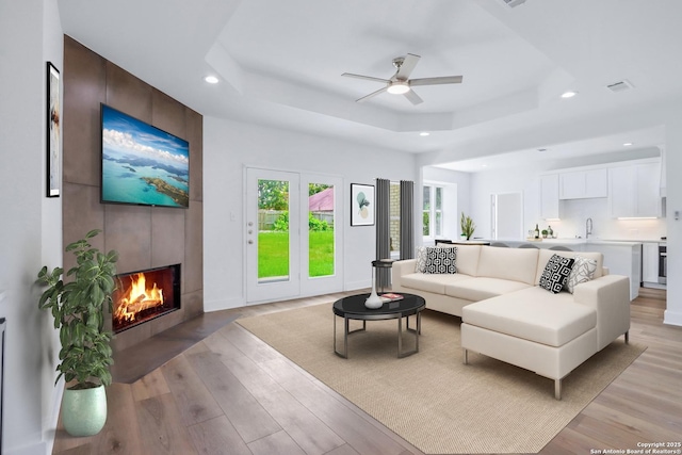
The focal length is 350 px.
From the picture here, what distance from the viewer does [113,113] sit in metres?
3.08

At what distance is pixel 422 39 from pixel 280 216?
3.04m

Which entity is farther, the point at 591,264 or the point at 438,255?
the point at 438,255

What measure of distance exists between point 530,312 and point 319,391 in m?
1.70

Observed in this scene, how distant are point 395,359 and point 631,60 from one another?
10.8 feet

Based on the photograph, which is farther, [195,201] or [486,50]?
[195,201]

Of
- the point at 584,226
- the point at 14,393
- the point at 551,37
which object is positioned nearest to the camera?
the point at 14,393

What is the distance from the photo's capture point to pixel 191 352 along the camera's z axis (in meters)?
3.23

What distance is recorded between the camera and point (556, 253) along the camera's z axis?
388 centimetres

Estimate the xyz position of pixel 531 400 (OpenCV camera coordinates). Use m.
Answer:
(1.26, 1.14, 2.33)

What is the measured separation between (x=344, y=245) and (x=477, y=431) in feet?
13.6

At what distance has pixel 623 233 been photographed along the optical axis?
22.6 ft

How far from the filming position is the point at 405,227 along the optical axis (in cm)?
695

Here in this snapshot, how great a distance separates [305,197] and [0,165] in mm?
3947

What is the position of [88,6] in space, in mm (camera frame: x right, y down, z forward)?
(-1658, -1451, 2326)

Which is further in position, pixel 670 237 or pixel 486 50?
pixel 670 237

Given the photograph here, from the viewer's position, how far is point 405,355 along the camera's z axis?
10.2ft

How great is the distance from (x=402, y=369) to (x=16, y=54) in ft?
10.2

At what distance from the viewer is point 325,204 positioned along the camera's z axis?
5.74 metres

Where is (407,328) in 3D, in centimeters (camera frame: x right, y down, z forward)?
(71, 108, 378)

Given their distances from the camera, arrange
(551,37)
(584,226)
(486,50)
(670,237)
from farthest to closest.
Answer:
(584,226)
(670,237)
(486,50)
(551,37)

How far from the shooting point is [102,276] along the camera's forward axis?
1.92 m

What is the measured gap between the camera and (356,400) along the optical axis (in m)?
2.36
